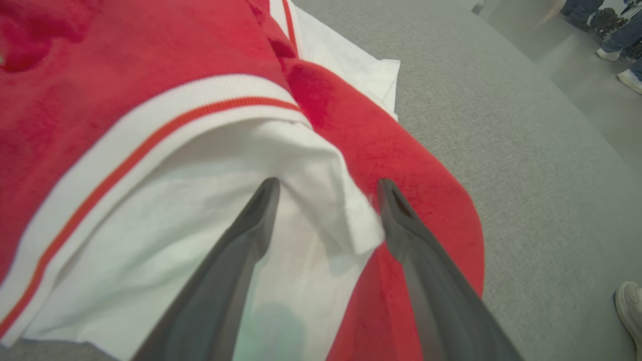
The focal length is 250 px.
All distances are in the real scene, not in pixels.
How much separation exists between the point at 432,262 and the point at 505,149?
0.737ft

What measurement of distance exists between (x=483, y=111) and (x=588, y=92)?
2.026 meters

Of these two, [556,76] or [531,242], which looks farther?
[556,76]

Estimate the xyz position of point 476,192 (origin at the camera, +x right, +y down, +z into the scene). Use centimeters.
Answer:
(12.4, 1.5, 19.2)

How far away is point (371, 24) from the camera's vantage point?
0.937 feet

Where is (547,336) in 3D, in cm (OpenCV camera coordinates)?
(16.7, 12.0, 16.9)

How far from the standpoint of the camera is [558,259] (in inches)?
7.72

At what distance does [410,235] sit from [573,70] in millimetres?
2387

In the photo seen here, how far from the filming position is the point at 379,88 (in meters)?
0.205

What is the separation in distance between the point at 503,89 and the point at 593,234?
181mm

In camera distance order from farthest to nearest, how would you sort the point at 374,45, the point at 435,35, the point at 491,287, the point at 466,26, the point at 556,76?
the point at 556,76
the point at 466,26
the point at 435,35
the point at 374,45
the point at 491,287

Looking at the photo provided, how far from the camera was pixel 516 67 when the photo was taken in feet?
1.136

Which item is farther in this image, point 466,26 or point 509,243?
point 466,26

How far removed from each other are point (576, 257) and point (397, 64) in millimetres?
238

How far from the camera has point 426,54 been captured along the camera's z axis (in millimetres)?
279

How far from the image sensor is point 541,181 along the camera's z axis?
22.7 cm

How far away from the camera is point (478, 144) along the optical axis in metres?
0.221

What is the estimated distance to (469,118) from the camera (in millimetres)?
238

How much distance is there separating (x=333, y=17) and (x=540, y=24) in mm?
2606

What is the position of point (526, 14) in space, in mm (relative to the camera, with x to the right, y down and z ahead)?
(1696, -1308, 1919)

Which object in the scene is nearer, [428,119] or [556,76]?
[428,119]

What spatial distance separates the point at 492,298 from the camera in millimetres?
161

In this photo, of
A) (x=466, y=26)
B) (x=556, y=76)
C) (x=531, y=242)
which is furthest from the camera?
(x=556, y=76)
